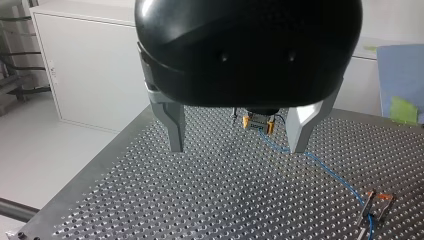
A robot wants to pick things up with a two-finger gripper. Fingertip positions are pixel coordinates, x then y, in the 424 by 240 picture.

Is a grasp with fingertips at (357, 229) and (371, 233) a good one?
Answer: No

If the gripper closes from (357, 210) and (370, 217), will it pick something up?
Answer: Yes

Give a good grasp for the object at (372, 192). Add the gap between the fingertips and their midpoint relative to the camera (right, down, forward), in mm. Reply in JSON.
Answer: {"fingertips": [[357, 207], [374, 215]], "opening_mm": 32, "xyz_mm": [288, 158, 585]}

